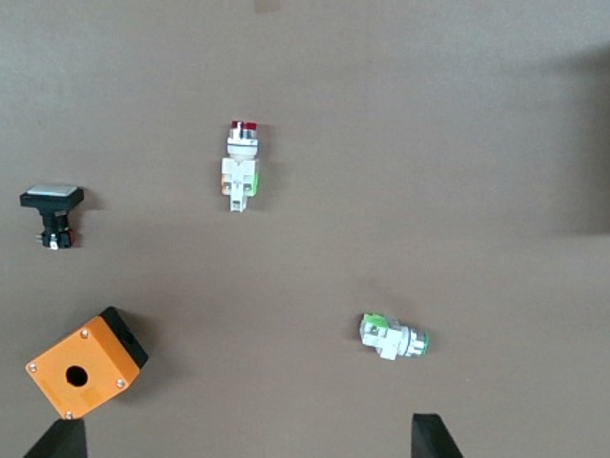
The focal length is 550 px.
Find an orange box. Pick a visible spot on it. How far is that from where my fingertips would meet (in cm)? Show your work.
Where the fingertips would meet: at (252, 429), depth: about 16.4 cm
Orange box: at (87, 364), depth: about 51.8 cm
Forward = object depth - fingertip depth = 51.8 - 16.4 = 35.4 cm
Right of the fingertips: about -17.8 cm
Down from the fingertips: about 7.4 cm
Distance = sqrt(forward^2 + right^2 + down^2) = sqrt(35.4^2 + (-17.8)^2 + 7.4^2) = 40.3 cm
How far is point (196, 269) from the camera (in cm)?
56.2
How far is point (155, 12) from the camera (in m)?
0.518
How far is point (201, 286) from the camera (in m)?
0.565
